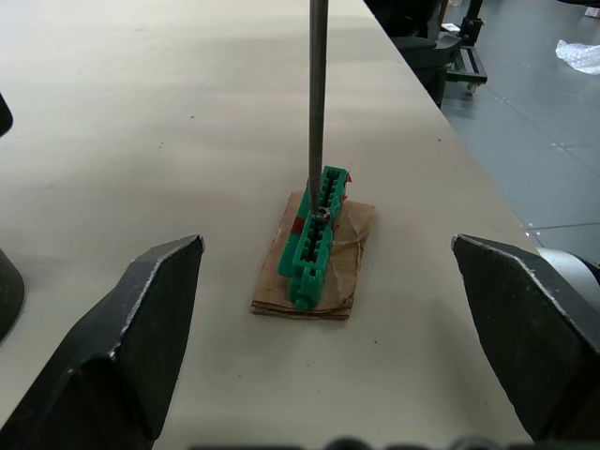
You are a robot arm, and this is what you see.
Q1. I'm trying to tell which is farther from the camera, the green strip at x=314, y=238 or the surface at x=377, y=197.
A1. The surface at x=377, y=197.

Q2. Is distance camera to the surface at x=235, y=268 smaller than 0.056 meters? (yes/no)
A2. No.

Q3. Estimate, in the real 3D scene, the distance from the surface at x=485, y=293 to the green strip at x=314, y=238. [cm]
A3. 4.5 centimeters.

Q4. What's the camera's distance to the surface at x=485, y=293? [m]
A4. 0.084 meters.

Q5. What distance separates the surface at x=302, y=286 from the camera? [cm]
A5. 9.5 centimeters.

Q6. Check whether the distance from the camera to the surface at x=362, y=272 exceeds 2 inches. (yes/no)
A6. Yes.

